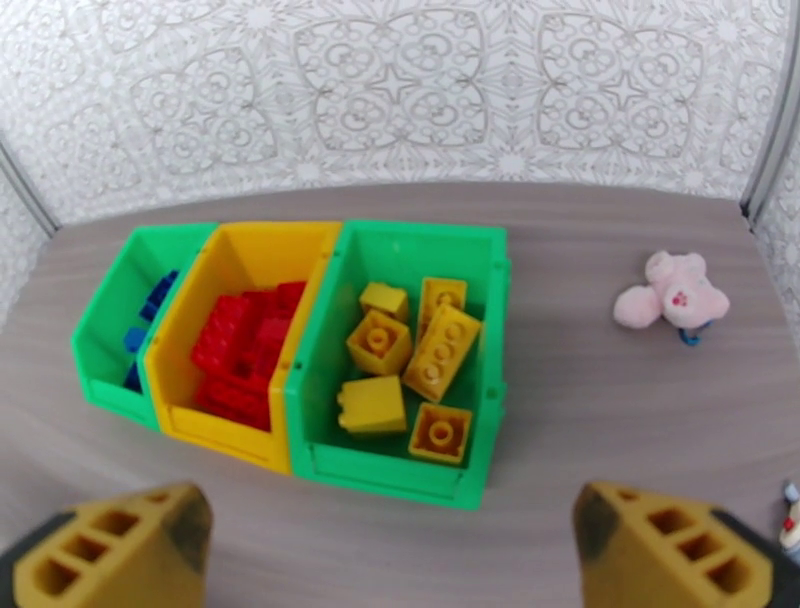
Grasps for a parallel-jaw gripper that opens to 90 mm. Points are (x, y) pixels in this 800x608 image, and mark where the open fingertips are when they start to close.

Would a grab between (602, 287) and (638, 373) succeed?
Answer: No

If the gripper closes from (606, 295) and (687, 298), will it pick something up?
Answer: No

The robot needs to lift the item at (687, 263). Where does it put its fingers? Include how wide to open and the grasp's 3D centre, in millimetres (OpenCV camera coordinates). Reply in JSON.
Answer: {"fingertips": [[636, 262], [670, 342]], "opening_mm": 86, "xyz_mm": [219, -7, 304]}

